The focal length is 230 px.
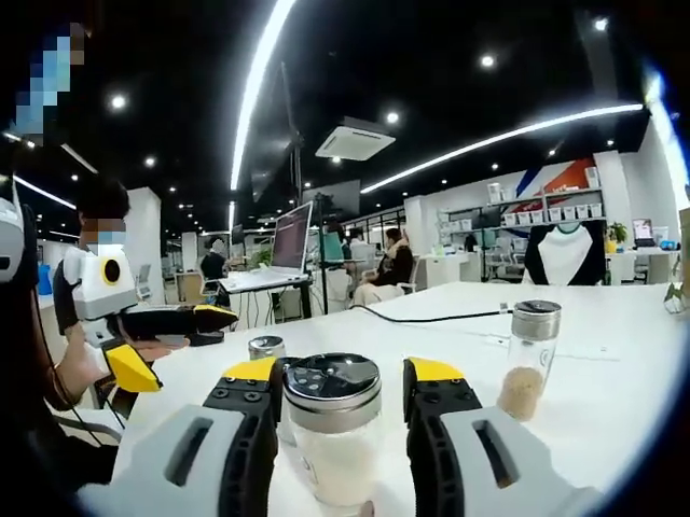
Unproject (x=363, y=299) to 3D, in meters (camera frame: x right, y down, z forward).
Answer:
(0.185, 0.367, 1.985)

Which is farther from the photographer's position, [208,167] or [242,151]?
[208,167]

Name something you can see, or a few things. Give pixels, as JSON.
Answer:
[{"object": "bottle", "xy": [332, 431]}, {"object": "table", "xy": [604, 355]}]

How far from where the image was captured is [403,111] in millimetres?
2718

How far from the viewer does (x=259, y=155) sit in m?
0.873

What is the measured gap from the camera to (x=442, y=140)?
351.2 cm

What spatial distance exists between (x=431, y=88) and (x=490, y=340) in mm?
3077

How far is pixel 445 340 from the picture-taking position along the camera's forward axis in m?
0.394

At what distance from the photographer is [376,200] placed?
5.857 metres

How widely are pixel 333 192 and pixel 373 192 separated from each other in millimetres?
3834

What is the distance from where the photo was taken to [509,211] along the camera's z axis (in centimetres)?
401.8

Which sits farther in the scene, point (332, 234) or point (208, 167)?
point (208, 167)

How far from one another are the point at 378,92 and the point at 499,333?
298.4 centimetres

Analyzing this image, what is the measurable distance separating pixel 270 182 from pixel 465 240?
5438 millimetres

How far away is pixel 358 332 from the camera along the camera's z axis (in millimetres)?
510

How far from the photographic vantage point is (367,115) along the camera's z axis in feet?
9.271

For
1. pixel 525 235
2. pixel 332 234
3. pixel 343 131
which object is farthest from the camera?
pixel 525 235

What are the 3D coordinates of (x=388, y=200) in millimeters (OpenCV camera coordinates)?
(1222, -1539, 5870)
